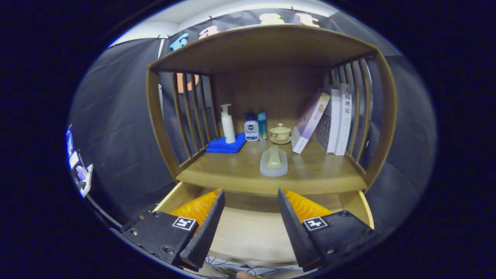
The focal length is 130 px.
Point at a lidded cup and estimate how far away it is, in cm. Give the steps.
Location: (280, 133)
Edge pixels: (270, 134), (290, 134)
Span in pixels = 290 - 270 = 20 px
True span ~ 7.6 cm
Depth = focal length * true span / span in pixels = 130 * 7.6 / 20 = 49.4 cm
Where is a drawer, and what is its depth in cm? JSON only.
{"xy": [252, 232], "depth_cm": 25.1}
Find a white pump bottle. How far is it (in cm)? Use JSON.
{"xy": [228, 124], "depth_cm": 49.4}
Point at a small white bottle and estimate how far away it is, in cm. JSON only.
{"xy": [251, 130], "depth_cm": 52.4}
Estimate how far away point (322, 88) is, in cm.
38.0
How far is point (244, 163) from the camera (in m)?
0.380
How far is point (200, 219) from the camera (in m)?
0.079
